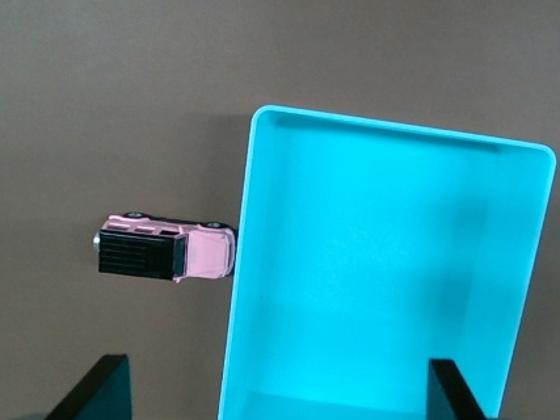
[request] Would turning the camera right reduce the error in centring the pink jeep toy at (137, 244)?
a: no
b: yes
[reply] a
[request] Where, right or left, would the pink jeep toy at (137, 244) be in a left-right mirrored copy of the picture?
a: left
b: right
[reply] b
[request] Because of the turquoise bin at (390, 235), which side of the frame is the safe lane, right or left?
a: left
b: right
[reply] a
